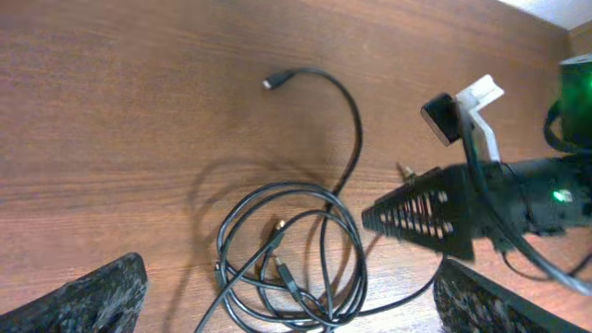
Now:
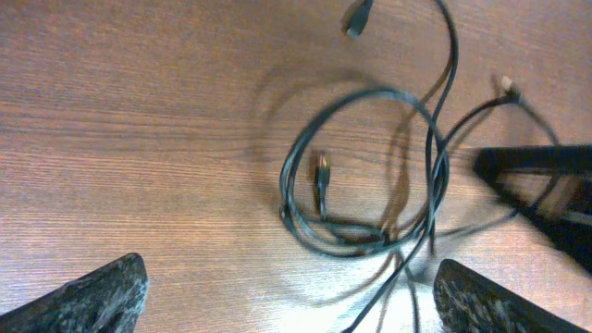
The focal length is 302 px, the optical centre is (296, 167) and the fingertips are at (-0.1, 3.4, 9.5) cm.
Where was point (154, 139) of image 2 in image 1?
[103, 194]
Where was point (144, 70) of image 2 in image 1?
[90, 135]
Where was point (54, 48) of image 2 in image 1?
[4, 124]
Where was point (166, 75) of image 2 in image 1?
[110, 137]
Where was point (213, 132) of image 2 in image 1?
[158, 182]
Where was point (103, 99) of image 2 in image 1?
[52, 164]
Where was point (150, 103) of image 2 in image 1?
[97, 163]
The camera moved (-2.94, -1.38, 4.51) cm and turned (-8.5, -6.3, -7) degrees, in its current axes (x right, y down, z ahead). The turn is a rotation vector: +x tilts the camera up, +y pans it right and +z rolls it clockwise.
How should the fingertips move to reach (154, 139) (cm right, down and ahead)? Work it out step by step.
In image 1: (103, 194)
Lens distortion: small, but the point shifts too little to triangulate reliably
Depth by eye ≈ 24.8 cm
Right of the camera = (x − centre x) × depth / focal length = (154 − 296) × 24.8 / 302 = -11.7 cm
Down from the camera = (y − centre y) × depth / focal length = (139 − 167) × 24.8 / 302 = -2.3 cm
Offset = (right, down, depth) − fingertips = (-11.7, -2.3, 24.8) − (-0.1, 3.4, 9.5) = (-11.6, -5.7, 15.3) cm
Would the fingertips close on that exact spot? no
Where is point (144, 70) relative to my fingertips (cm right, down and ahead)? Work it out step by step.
In image 1: (90, 135)
Lens distortion: small
With the camera's turn undone = (90, 135) rotated by (8.5, 6.3, 7) degrees = (138, 70)
Parallax in x = 138 − 144 = -6 px, too small to triangulate
Depth by eye ≈ 24.4 cm
Right of the camera = (x − centre x) × depth / focal length = (144 − 296) × 24.4 / 302 = -12.3 cm
Down from the camera = (y − centre y) × depth / focal length = (70 − 167) × 24.4 / 302 = -7.8 cm
Offset = (right, down, depth) − fingertips = (-12.3, -7.8, 24.4) − (-0.1, 3.4, 9.5) = (-12.2, -11.2, 14.9) cm
Would the fingertips close on that exact spot? no
